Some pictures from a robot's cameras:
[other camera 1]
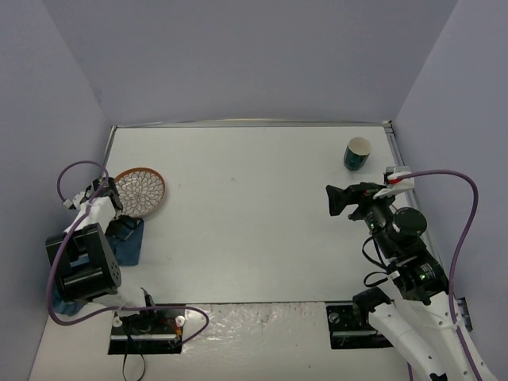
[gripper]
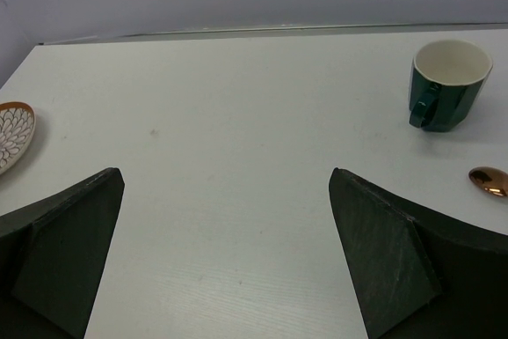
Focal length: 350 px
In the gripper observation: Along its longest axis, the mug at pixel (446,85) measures 0.12 m.
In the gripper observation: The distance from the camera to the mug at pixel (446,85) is 0.39 m.
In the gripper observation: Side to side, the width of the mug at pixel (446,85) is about 0.08 m.
